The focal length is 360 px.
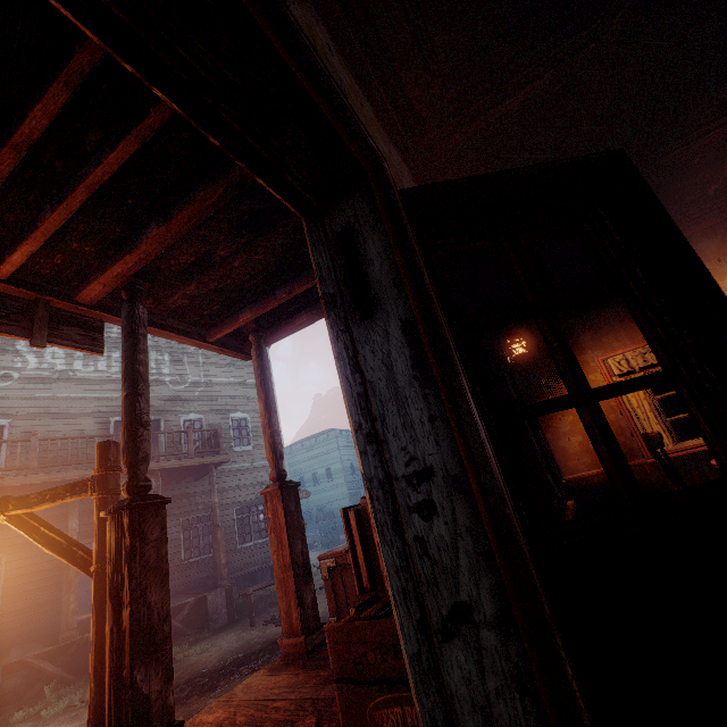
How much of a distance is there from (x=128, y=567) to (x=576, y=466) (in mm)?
5818

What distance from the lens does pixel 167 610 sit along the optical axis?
2615 millimetres

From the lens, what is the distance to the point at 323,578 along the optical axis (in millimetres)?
4184

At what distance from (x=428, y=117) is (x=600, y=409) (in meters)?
2.89

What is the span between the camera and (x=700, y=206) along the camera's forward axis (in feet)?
17.0

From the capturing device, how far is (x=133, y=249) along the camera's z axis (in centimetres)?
312

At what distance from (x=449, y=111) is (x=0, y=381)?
1564cm

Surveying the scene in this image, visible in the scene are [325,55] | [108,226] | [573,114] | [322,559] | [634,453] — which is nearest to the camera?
[325,55]

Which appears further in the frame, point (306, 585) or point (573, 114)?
point (306, 585)

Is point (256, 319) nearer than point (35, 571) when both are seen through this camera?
Yes

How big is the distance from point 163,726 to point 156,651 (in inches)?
16.5

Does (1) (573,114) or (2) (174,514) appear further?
(2) (174,514)

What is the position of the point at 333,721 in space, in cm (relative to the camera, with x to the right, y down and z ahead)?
(-19, 228, 232)

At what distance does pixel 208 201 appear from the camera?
2.84 meters

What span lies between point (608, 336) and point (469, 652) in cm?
627

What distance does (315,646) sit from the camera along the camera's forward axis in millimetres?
3590

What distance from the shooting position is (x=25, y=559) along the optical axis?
10578 millimetres

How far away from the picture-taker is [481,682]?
0.76 m

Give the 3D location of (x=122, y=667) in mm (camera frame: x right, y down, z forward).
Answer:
(-1560, 1964, 2350)

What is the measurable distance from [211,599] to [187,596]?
0.70 metres

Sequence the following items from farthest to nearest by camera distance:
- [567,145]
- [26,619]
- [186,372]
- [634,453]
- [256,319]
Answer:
[186,372]
[26,619]
[634,453]
[256,319]
[567,145]

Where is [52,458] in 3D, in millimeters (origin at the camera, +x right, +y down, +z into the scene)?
(-10169, 3105, 11898)

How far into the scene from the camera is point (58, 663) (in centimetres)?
829
